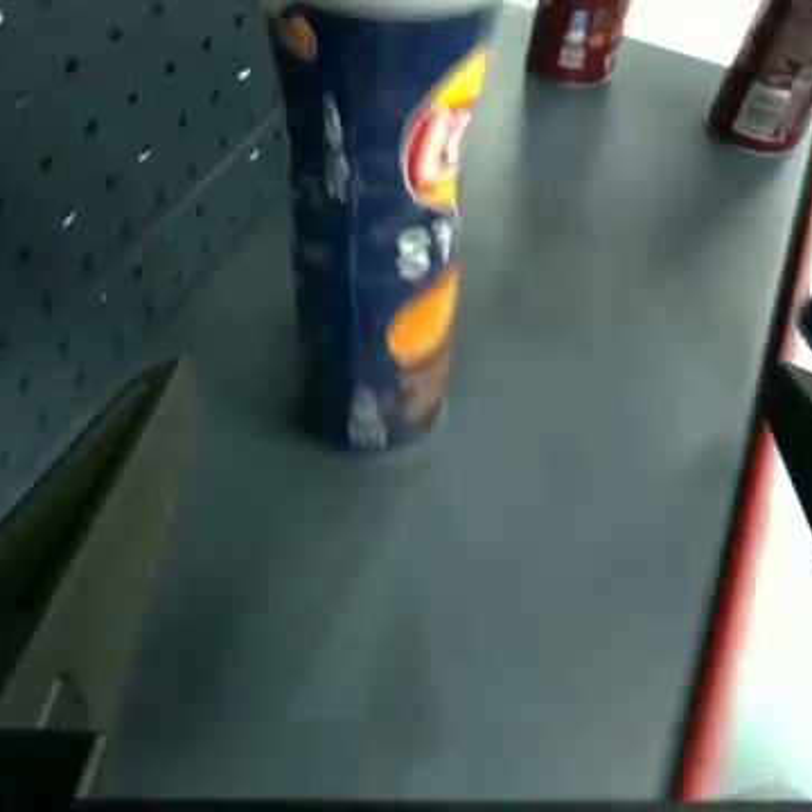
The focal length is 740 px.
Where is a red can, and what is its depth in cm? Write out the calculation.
Location: (569, 57)
Edge pixels: (531, 42), (621, 42)
Span in the image = 621 - 531 = 90 px
Physical span: about 6.3 cm
Distance = focal length * physical span / span in the image = 740 * 6.3 / 90 = 51.8 cm
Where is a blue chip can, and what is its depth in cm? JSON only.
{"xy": [377, 57], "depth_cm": 18.2}
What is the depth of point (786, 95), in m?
0.459
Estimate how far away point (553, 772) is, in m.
0.262
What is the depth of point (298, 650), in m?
0.285
